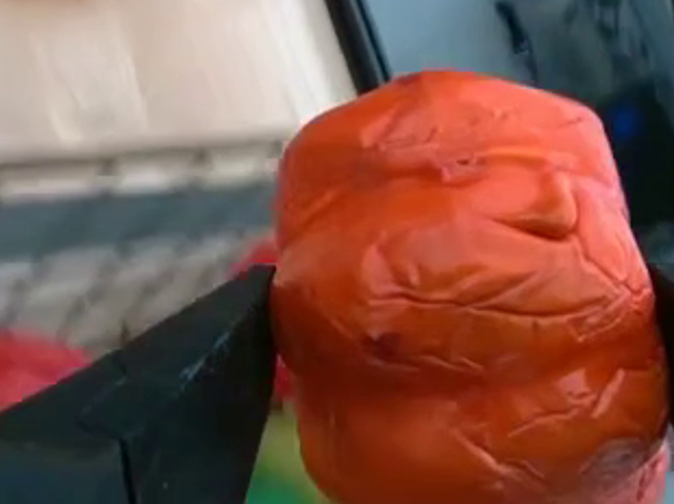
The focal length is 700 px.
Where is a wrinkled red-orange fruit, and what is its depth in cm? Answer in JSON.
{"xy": [464, 298], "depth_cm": 8.3}
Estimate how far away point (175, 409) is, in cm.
6.7
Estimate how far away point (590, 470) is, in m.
0.09
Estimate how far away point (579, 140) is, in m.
0.10
